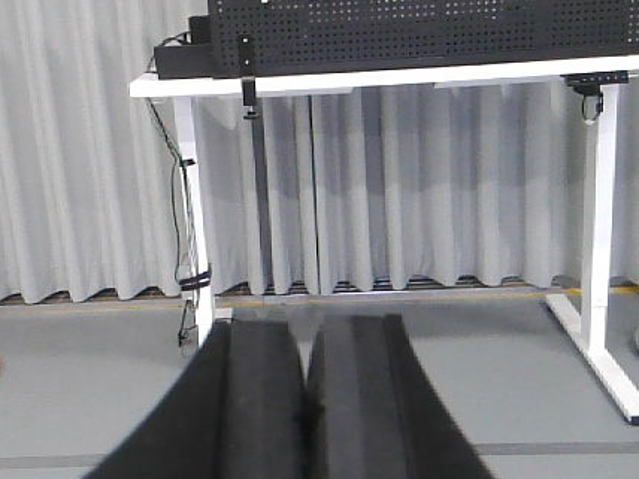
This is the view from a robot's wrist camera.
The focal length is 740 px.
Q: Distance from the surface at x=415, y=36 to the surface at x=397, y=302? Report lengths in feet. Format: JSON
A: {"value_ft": 3.5}
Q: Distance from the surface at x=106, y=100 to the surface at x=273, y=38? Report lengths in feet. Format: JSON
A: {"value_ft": 3.1}
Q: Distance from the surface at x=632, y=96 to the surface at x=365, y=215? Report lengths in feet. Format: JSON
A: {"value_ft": 2.9}
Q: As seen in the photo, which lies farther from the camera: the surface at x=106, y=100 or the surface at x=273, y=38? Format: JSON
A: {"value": "surface at x=106, y=100"}
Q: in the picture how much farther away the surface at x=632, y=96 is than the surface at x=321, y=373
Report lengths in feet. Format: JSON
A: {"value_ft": 7.0}
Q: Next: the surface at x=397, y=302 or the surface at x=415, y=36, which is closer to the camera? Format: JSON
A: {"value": "surface at x=415, y=36"}
